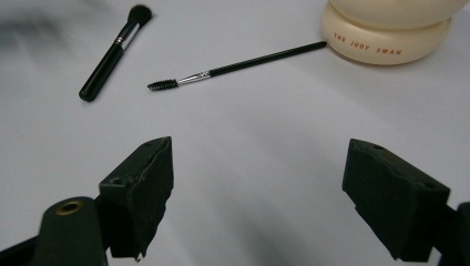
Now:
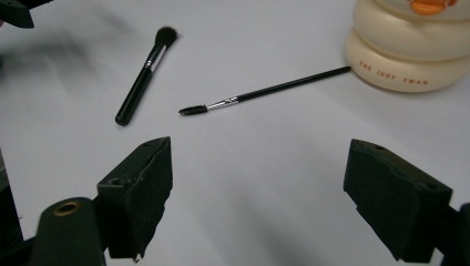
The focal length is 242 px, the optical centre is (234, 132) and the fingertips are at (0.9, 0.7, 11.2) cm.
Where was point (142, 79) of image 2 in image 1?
[111, 55]
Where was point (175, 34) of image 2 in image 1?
[150, 13]
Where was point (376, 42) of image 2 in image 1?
[351, 12]
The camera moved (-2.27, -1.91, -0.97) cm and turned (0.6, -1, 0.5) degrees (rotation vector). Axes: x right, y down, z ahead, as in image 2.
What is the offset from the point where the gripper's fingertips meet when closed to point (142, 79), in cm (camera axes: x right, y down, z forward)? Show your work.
In image 1: (111, 55)
Lens distortion: small
Corrected for the turn = (111, 55) rotated by (-0.6, 1, -0.5) degrees = (116, 59)
Shift in x = 116 - 142 = -26 px
Pixels from centre = 116 - 234 = -118 px
Depth = (focal length * move right - pixels from centre * move ahead) / shift = (242 * (-2.27) - (-118) * (-0.97)) / (-26) = (-549.34 - 114.46) / (-26) = -663.8 / (-26) = 25.5 cm
Right of the camera ≈ -9.8 cm
Down from the camera ≈ -5.7 cm
Offset = (right, down, depth) - fingertips = (-9.8, -5.7, 25.5) - (0.9, 0.7, 11.2) = (-10.7, -6.4, 14.3) cm
If I closed now, would that point be between the fingertips? no
